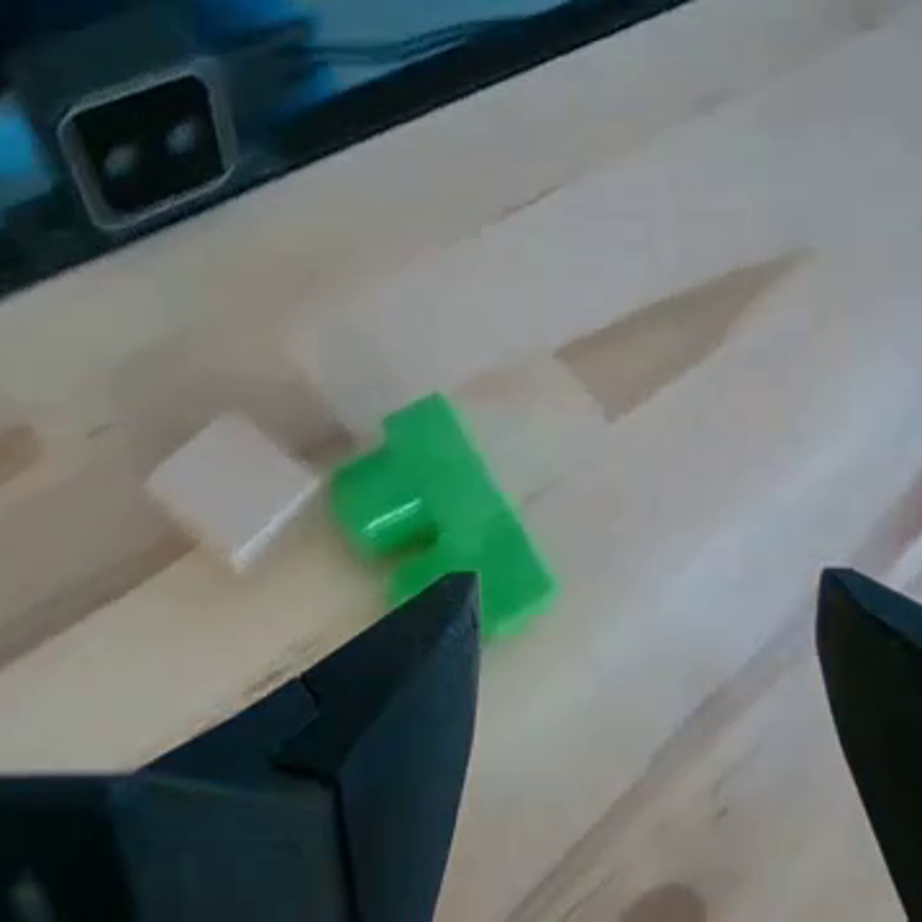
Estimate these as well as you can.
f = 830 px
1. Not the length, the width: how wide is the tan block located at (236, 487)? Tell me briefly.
Around 33 mm, I'd say.
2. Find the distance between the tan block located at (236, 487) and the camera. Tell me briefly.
204 mm or so.
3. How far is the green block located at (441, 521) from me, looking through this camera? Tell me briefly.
About 216 mm.
